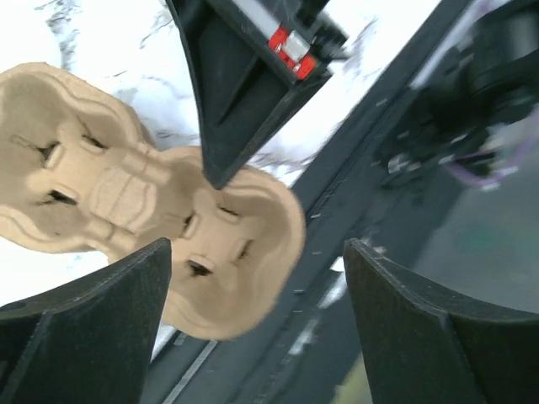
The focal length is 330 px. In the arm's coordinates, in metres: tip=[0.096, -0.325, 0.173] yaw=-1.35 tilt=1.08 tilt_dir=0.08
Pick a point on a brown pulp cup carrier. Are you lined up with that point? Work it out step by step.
Brown pulp cup carrier: at (56, 185)
Spot straight below the gripper: (231, 254)
Error right in the picture ≈ -0.122 m
Error up in the picture ≈ 0.047 m
Picture right, in the arm's axes = (cos(yaw), sin(yaw)) = (cos(-1.35), sin(-1.35)) = (0.219, -0.976)
Picture up, in the arm's axes = (-sin(yaw), cos(yaw)) = (0.976, 0.219)
Move = error right · picture right + error up · picture up = -0.122 · (0.219, -0.976) + 0.047 · (0.976, 0.219) = (0.019, 0.129) m
Target = tip + move = (0.096, -0.325) + (0.019, 0.129) = (0.115, -0.196) m
Length of the move = √(0.019² + 0.129²) = 0.130 m
Lined up (within 0.02 m)? 0.130 ≥ 0.02, so no
